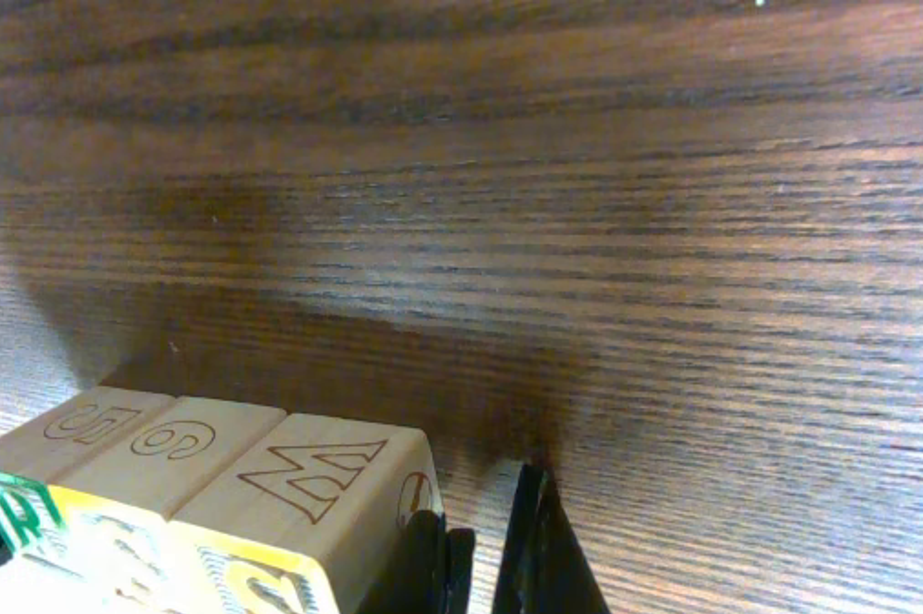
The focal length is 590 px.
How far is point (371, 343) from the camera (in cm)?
9.8
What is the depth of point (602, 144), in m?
0.069
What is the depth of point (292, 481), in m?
0.092
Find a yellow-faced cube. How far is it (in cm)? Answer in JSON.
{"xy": [292, 525], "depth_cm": 8.3}
